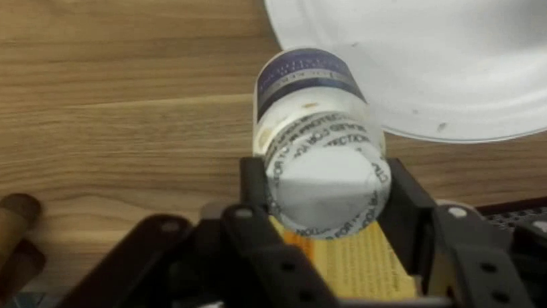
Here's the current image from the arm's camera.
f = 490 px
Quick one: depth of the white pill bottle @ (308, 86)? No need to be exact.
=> 17 centimeters
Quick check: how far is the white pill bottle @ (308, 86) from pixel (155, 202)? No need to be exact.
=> 22 centimeters
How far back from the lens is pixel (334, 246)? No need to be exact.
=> 32 centimeters
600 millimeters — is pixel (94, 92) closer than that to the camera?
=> yes
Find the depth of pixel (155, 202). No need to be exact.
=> 35 centimeters
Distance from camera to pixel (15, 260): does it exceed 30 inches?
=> no
